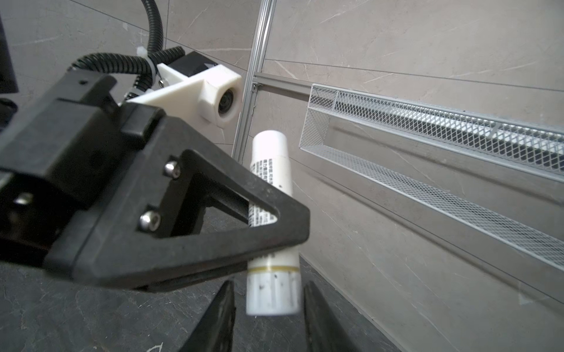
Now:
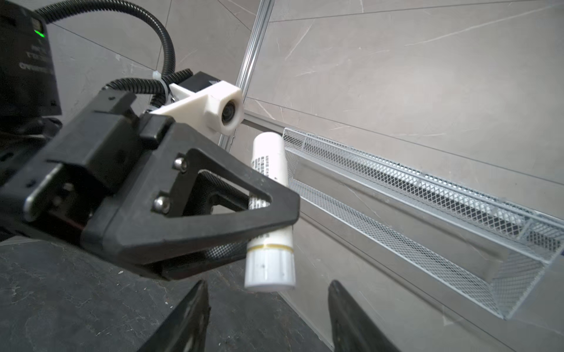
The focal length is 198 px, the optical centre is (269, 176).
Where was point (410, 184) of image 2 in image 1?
[479, 136]
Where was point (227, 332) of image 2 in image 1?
hidden
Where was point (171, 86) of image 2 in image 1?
moved
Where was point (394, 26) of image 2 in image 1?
out of view
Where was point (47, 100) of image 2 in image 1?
moved
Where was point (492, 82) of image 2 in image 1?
out of view
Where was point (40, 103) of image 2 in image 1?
moved
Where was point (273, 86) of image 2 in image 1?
[295, 40]
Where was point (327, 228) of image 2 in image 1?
[365, 196]
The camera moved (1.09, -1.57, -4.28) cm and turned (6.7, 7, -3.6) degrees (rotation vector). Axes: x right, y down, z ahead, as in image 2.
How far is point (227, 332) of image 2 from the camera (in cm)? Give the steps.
In image 1: hidden, so can't triangulate
Depth ≈ 41.1 cm
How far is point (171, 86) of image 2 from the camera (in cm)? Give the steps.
In image 1: it moved, so can't triangulate
Depth ≈ 15.5 cm
